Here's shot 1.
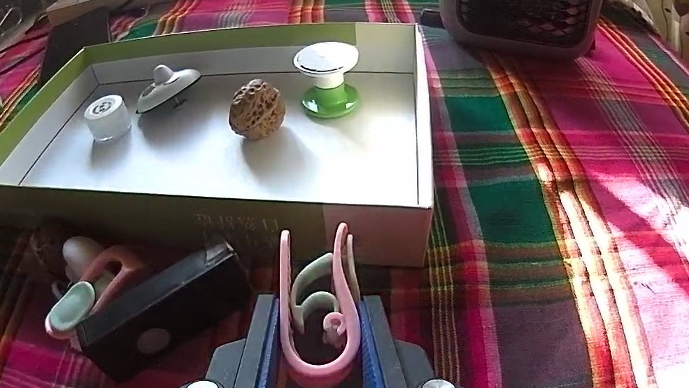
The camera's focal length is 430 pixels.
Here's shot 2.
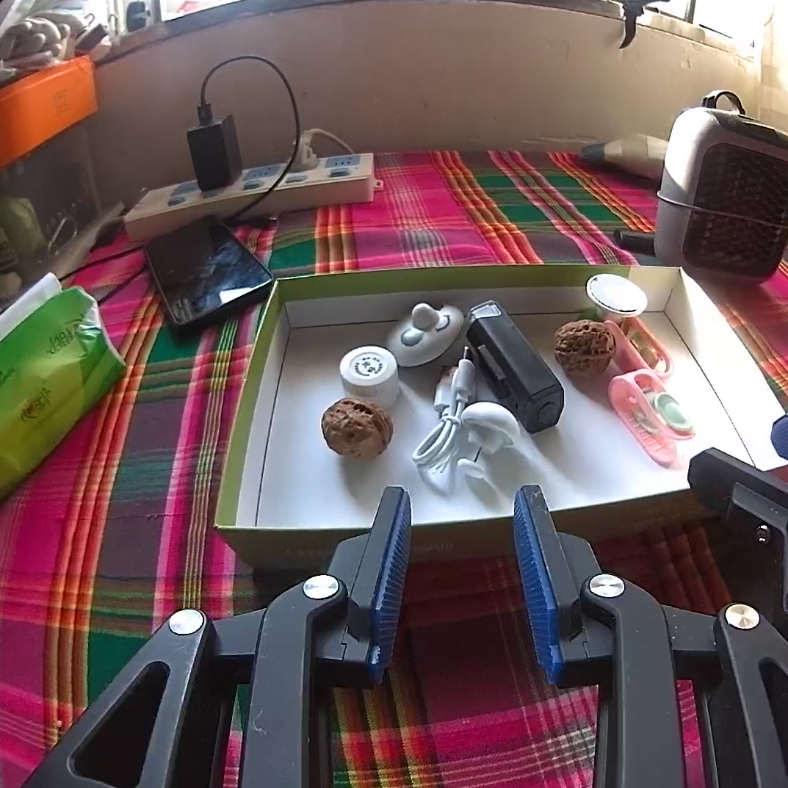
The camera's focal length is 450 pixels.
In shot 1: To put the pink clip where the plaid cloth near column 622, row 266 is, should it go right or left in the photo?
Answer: right
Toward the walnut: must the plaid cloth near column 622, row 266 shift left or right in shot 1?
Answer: left
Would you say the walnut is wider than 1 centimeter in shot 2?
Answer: yes
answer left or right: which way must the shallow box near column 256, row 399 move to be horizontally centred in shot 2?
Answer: right
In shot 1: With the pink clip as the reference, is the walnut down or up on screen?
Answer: up
